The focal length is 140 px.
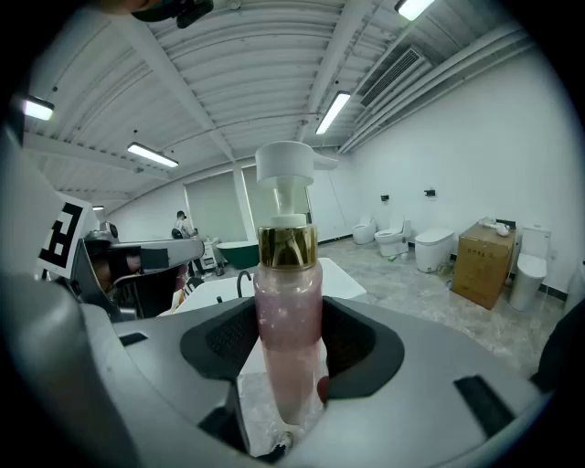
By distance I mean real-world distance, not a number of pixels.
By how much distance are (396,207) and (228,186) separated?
404.3cm

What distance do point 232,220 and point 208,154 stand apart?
5.732ft

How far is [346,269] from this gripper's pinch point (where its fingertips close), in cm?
231.3

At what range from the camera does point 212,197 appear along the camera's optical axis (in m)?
3.384

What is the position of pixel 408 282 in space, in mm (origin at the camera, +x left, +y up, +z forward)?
(-1462, -636, 1380)

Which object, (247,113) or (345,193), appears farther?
(345,193)

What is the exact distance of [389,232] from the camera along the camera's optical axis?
2240mm

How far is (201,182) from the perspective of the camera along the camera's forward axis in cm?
330.1

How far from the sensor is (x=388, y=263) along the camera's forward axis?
6.412ft

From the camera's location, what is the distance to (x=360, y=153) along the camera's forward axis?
3064 millimetres

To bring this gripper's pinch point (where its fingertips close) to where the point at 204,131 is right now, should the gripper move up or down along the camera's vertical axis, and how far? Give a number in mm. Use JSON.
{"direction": "up", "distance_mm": 1805}

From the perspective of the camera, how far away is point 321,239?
148.64 inches

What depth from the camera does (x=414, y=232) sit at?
2.145 m

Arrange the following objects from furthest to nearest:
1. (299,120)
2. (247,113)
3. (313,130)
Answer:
(313,130), (299,120), (247,113)

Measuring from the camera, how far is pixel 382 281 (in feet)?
5.252

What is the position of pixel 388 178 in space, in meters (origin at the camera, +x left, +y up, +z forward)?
(-2.051, 1.143, 2.465)

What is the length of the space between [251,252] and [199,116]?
2.678 m

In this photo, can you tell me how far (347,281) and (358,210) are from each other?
10.616ft

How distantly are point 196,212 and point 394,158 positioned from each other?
491.1cm

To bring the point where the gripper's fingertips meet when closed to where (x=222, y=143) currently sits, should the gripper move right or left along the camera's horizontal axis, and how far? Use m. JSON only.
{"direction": "left", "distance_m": 1.372}

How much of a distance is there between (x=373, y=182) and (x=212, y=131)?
3478mm

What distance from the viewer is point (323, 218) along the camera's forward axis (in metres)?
3.723

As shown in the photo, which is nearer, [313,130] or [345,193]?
[313,130]

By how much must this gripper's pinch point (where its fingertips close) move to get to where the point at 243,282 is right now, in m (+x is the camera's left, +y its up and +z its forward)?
(0.496, -0.470, 1.234)

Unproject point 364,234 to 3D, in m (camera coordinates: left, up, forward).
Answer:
(-1.680, -0.044, 2.999)

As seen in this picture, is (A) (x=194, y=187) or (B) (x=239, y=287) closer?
(B) (x=239, y=287)

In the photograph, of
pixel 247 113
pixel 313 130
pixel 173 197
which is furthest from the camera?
pixel 173 197
